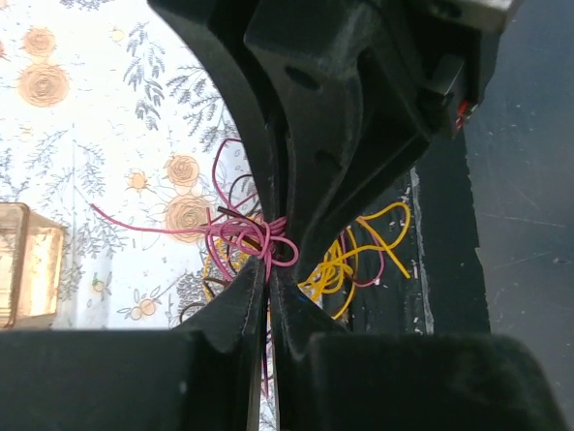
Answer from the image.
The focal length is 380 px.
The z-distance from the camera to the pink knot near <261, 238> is 0.141 m.
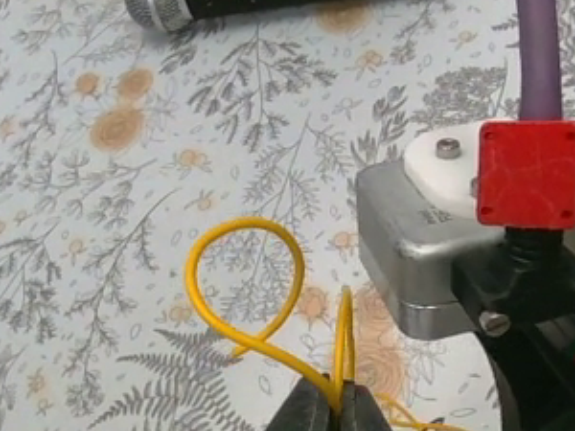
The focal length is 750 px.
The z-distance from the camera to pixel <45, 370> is 0.458 m.
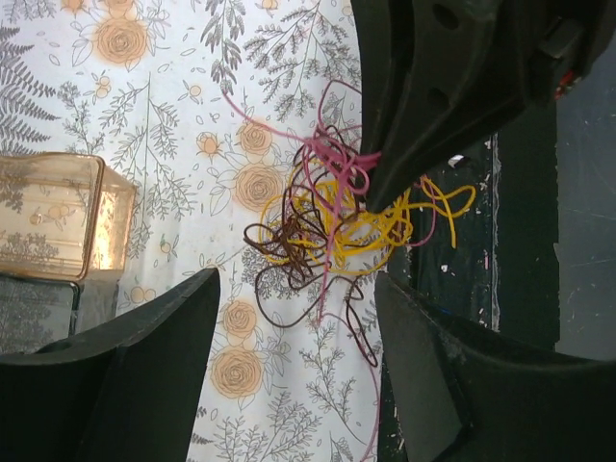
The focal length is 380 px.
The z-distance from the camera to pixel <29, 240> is 0.296 m.
